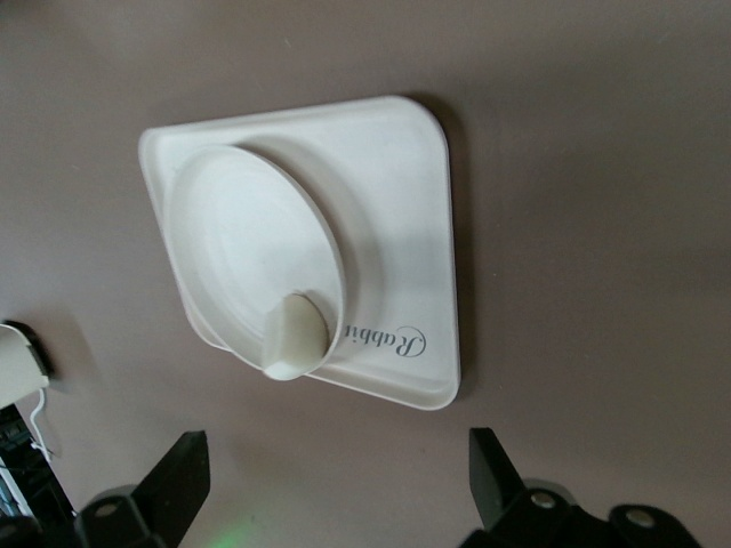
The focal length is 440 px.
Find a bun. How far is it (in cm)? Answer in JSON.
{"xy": [296, 337], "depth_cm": 34.6}
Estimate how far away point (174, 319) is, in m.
0.524
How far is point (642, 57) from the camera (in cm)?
19.8
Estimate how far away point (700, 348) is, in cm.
22.9
